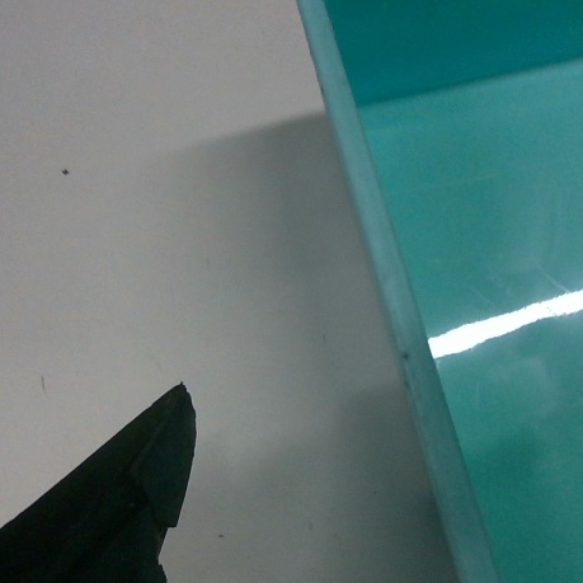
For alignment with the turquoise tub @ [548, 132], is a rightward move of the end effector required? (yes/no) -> yes
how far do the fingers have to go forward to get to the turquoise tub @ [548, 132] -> Along where the gripper points, the separation between its tips and the turquoise tub @ [548, 132] is 11.6 cm.
